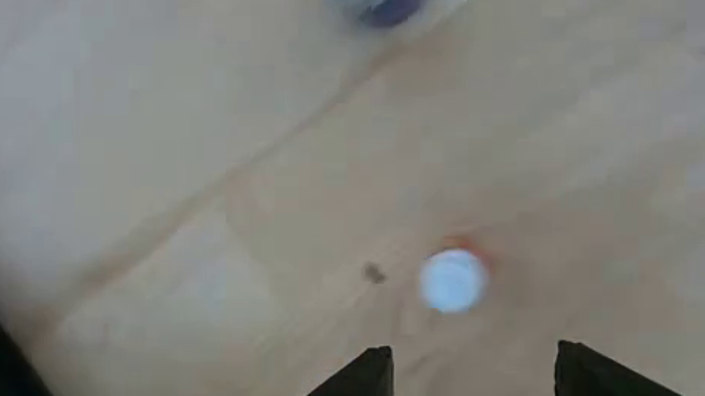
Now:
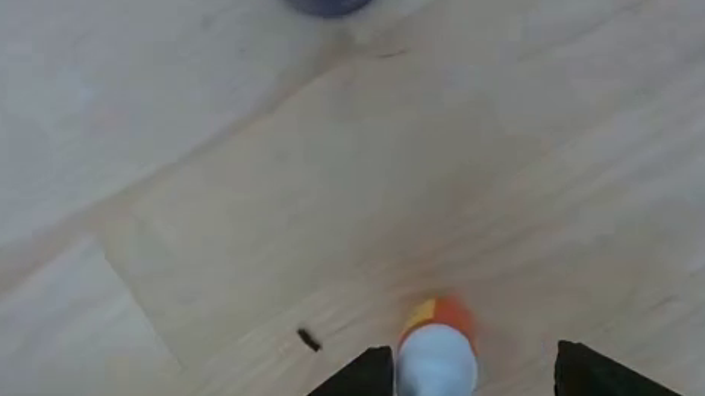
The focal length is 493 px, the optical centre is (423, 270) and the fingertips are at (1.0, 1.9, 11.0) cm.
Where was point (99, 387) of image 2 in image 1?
[218, 326]
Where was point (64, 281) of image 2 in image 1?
[190, 247]
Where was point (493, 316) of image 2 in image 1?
[514, 250]
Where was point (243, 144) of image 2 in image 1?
[320, 129]
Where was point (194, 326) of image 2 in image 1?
[288, 272]
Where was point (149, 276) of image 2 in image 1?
[253, 239]
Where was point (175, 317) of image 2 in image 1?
[273, 266]
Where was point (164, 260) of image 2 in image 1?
[264, 224]
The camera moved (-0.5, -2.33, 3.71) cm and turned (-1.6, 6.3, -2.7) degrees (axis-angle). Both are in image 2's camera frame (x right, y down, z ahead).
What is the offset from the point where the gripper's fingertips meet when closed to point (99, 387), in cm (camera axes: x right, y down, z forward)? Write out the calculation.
Same point in image 1: (218, 326)
Lens distortion: small
Corrected for the turn = (218, 326) rotated by (1.6, -6.3, 2.7) degrees = (149, 303)
Parallax in y = 303 - 387 = -84 px
Pixels from centre = 303 - 270 = 33 px
Depth = (focal length · move down - pixels from centre · move ahead) / parallax = (493 · (-2.33) - 33 · 3.71) / (-84) = (-1148.69 - 122.43) / (-84) = -1271.12 / (-84) = 15.1 cm
Right of the camera ≈ -10.1 cm
Down from the camera ≈ 3.6 cm
Offset = (right, down, depth) - fingertips = (-10.1, 3.6, 15.1) - (1.0, 1.9, 11.0) = (-11.1, 1.7, 4.1) cm
Is that point where the fingertips would close? no
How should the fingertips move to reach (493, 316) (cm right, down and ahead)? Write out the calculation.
Same point in image 1: (514, 250)
Lens distortion: small
Corrected for the turn = (514, 250) rotated by (1.6, -6.3, 2.7) degrees = (460, 240)
Parallax in y = 240 - 316 = -76 px
Pixels from centre = 240 - 270 = -30 px
Depth = (focal length · move down - pixels from centre · move ahead) / parallax = (493 · (-2.33) - (-30) · 3.71) / (-76) = (-1148.69 - (-111.3)) / (-76) = -1037.39 / (-76) = 13.6 cm
Right of the camera = (x - centre x) · depth / focal length = (493 - 423) · 13.6 / 493 = 1.9 cm
Down from the camera = (y - centre y) · depth / focal length = (316 - 270) · 13.6 / 493 = 1.3 cm
Offset = (right, down, depth) - fingertips = (1.9, 1.3, 13.6) - (1.0, 1.9, 11.0) = (0.9, -0.6, 2.6) cm
Is that point where the fingertips would close? no
